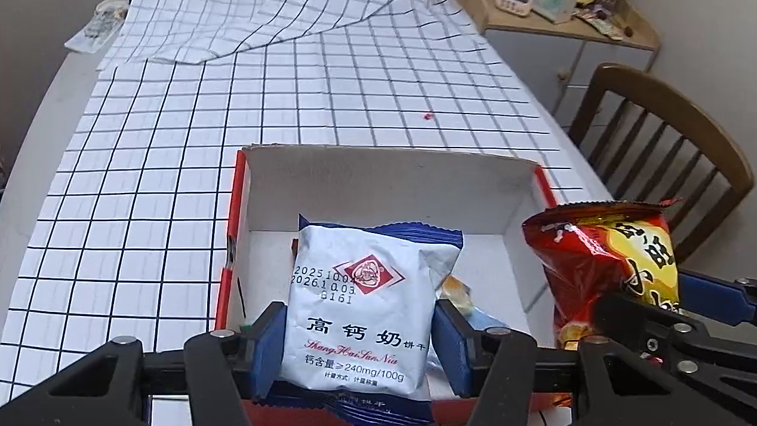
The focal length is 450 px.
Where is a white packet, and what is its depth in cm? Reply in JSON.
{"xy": [363, 293], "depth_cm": 14.9}
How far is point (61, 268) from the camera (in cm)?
37.8
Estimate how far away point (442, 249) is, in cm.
15.7
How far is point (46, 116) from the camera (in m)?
0.528
